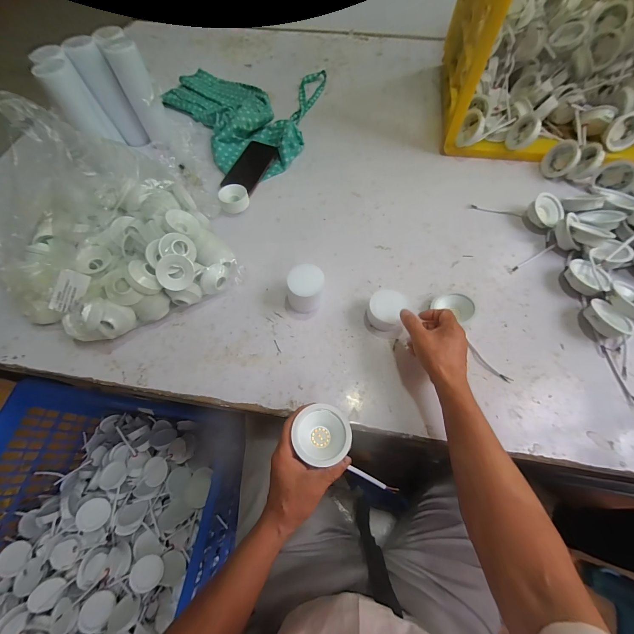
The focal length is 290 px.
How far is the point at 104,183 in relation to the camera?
455mm

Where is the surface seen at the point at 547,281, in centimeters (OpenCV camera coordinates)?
(42.7, -6.6, 53.8)

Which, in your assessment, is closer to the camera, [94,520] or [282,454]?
[282,454]

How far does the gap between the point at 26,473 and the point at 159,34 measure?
1419 millimetres

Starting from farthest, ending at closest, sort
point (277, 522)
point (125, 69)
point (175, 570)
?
point (175, 570) → point (125, 69) → point (277, 522)

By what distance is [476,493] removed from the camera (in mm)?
319

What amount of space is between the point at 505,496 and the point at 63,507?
3.353 feet

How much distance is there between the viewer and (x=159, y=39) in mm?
940

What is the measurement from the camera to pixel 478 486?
31.8 centimetres

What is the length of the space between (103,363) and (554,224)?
84.8 centimetres

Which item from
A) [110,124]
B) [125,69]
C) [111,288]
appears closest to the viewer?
[111,288]

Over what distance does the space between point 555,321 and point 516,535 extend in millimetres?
371

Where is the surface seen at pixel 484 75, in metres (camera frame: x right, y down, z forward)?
(0.410, -0.591, 0.712)

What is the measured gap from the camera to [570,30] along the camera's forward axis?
67.4 cm

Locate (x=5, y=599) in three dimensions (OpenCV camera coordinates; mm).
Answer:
(-792, 718, 739)

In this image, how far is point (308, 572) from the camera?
404mm

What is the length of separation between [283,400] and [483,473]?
0.272 meters

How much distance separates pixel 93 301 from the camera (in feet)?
1.474

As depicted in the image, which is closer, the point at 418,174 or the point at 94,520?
the point at 418,174

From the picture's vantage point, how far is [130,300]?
0.459 m

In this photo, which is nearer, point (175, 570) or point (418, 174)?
point (418, 174)

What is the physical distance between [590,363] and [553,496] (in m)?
0.821

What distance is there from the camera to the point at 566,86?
2.235 ft
